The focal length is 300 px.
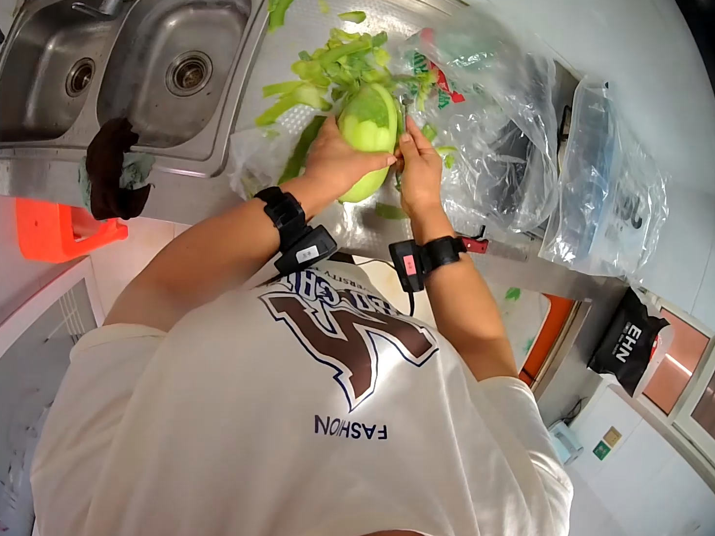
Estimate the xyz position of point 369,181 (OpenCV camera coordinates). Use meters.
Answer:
(0.017, -0.120, 0.406)

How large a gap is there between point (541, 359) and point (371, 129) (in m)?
1.07

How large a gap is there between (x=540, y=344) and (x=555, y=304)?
0.17m

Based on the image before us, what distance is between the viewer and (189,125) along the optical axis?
1.621ft

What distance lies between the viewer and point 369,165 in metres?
0.36

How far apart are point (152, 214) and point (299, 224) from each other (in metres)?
0.30

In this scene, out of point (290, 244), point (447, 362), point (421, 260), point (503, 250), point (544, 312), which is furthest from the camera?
point (503, 250)

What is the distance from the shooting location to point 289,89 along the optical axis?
406mm

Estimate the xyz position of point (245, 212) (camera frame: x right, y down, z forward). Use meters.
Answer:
(-0.114, -0.057, 0.285)

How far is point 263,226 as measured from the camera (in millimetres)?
295

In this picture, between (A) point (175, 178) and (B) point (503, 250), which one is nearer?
(A) point (175, 178)

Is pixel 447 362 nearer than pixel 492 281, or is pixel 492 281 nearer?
pixel 447 362

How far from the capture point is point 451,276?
0.37m

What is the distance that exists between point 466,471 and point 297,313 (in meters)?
0.18

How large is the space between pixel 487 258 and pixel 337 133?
104.3cm

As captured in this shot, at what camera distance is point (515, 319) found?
1057 mm

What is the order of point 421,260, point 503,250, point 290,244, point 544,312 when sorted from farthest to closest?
point 503,250
point 544,312
point 421,260
point 290,244

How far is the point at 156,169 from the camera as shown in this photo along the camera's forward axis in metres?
0.39

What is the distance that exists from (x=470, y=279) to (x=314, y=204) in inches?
8.51

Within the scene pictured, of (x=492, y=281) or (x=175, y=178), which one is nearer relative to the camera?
(x=175, y=178)

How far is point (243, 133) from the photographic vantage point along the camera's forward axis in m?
0.39

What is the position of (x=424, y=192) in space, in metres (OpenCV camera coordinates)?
(0.090, -0.101, 0.387)

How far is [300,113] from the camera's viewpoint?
430 millimetres
